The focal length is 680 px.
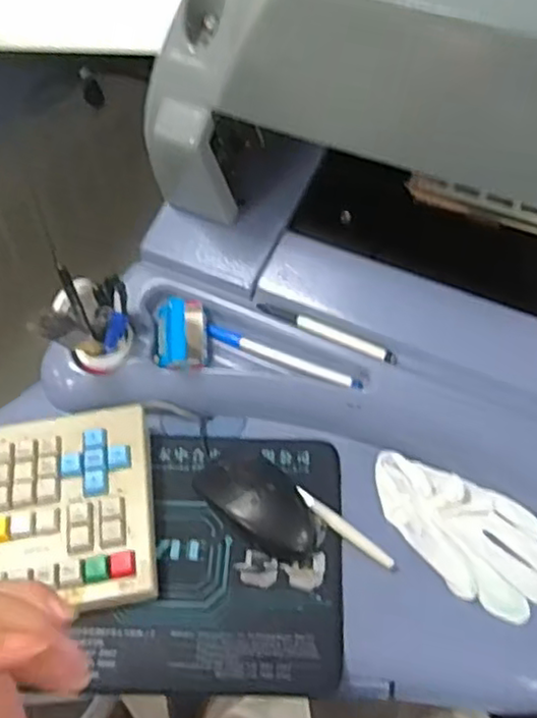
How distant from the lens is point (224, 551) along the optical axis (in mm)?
543

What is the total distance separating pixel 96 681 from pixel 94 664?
11mm

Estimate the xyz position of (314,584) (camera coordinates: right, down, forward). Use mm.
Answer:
(35, 171, 524)

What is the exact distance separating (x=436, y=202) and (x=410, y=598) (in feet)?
1.103

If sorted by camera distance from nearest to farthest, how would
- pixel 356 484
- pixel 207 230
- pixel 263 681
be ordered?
pixel 263 681 → pixel 356 484 → pixel 207 230

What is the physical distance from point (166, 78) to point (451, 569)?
440mm

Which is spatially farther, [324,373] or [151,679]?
[324,373]

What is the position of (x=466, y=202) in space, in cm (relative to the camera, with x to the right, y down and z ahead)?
(17.7, -14.0, 60.0)

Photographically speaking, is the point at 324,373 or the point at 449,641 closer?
the point at 449,641

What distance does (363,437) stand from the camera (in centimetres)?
58.3

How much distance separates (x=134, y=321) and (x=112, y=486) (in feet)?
0.517

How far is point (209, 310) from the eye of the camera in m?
0.619

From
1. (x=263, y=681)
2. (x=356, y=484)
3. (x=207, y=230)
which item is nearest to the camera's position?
(x=263, y=681)

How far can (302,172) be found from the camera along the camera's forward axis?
2.088ft

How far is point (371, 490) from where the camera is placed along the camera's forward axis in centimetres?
57.0

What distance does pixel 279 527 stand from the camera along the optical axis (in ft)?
1.764

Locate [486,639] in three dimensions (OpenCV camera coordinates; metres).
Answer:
(0.162, 0.207, 0.509)

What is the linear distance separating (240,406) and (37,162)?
644 millimetres

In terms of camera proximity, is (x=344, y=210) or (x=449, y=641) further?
(x=344, y=210)

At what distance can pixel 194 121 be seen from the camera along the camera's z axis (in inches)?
20.82

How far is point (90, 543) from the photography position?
52.0 cm

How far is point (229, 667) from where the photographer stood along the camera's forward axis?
498mm

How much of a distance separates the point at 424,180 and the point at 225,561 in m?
0.373
